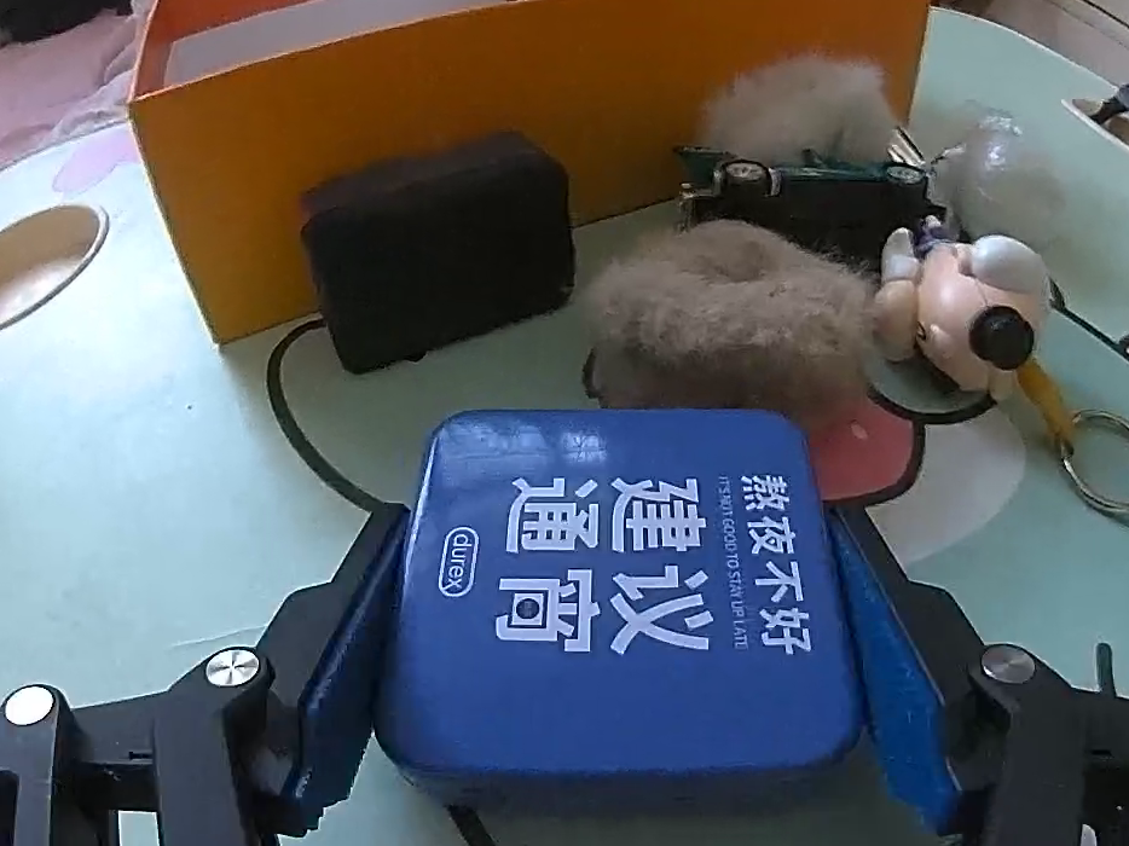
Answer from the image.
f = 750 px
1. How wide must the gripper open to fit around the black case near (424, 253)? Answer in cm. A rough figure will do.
6 cm
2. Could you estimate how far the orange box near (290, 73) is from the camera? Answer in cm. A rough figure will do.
13 cm
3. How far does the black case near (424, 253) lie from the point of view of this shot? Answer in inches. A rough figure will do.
6 in
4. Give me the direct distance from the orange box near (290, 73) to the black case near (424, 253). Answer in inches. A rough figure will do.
2 in
